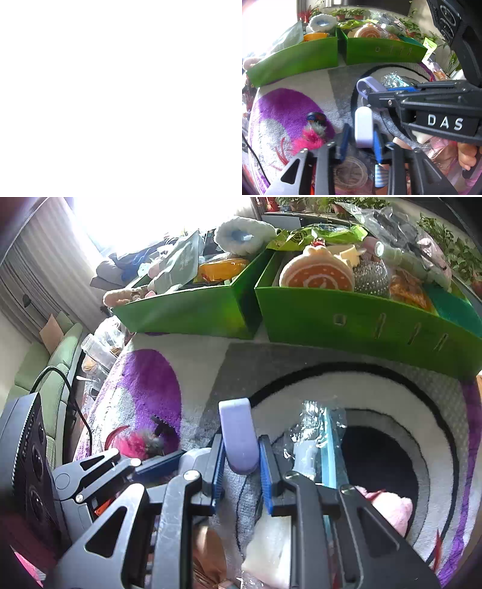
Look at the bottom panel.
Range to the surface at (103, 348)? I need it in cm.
52.9 cm

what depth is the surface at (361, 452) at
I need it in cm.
11.5 cm

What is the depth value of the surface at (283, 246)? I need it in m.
0.159 m

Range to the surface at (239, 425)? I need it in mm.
112 mm

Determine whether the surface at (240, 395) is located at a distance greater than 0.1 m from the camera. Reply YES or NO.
YES

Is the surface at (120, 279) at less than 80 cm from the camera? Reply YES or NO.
NO

